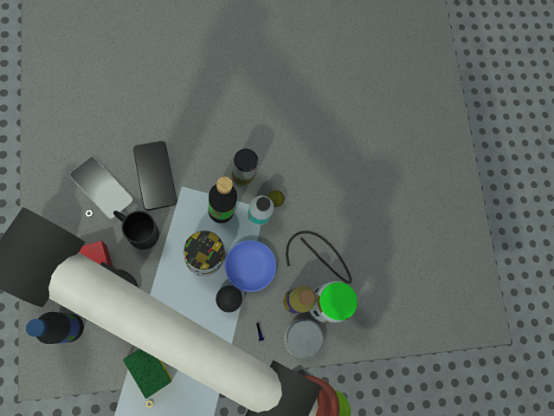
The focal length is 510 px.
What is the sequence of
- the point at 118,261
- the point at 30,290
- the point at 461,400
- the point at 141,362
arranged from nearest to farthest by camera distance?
the point at 30,290, the point at 141,362, the point at 118,261, the point at 461,400

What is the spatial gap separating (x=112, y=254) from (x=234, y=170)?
33.3 cm

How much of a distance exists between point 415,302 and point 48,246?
94.0cm

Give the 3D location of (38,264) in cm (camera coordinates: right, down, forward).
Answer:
(-22.0, 5.2, 47.3)

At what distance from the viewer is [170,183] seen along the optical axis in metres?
1.198

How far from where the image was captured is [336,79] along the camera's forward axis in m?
1.327

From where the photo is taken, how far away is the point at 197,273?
112.5 centimetres

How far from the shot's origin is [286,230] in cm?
121.9

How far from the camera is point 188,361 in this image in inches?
21.28

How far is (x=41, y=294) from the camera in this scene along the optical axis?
0.481m

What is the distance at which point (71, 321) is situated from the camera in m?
1.016

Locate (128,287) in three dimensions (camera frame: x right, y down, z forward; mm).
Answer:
(-152, 81, 525)

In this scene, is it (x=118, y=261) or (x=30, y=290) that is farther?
(x=118, y=261)

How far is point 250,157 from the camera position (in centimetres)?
110.7

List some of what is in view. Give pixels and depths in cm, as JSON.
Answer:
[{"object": "ball", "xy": [276, 198], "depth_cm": 119.1}, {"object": "sponge", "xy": [147, 372], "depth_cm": 106.8}, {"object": "can", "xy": [304, 338], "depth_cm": 113.2}, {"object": "jar", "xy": [334, 302], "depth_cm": 106.5}]

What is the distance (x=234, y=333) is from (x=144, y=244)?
10.96 inches

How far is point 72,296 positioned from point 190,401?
27.30 inches
